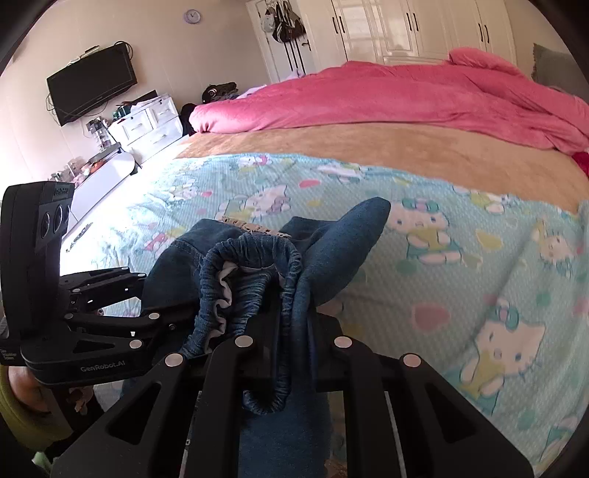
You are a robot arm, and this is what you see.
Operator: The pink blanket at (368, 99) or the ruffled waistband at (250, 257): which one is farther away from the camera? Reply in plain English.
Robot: My answer is the pink blanket.
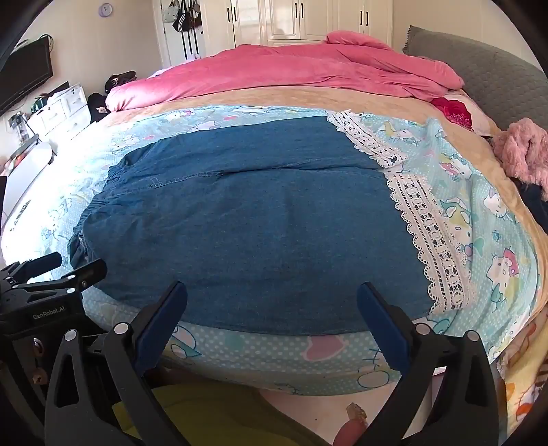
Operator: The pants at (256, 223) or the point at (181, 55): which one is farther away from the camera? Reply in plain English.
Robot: My answer is the point at (181, 55).
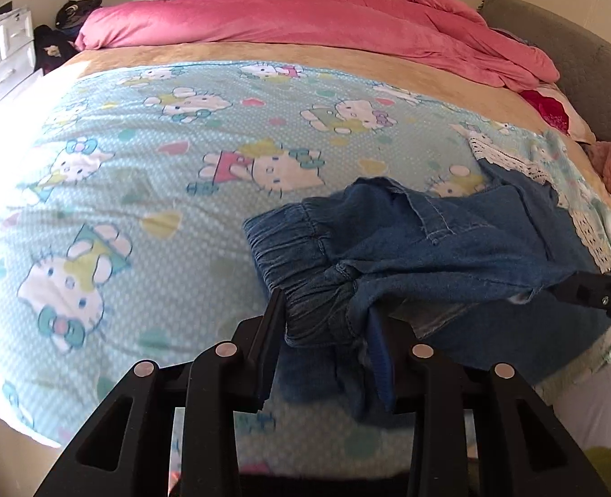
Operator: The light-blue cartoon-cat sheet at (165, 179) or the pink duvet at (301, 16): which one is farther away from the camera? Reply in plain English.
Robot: My answer is the pink duvet.
